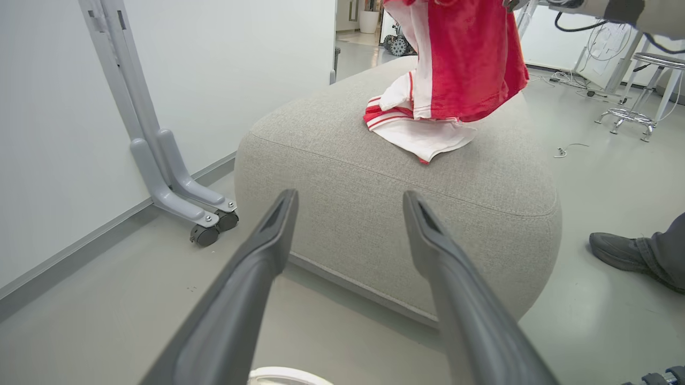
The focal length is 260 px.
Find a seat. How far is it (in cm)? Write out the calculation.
Pixel: (374, 182)
Endpoints: (246, 132), (560, 238)
Span in the image = sqrt((560 - 246)**2 + (238 - 132)**2) = 331 px
True span ~ 51.0 cm
Depth = focal length * true span / span in the image = 260 * 51.0 / 331 = 40.1 cm
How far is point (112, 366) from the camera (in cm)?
42.1
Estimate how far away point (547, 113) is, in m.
1.79
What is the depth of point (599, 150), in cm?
134.7
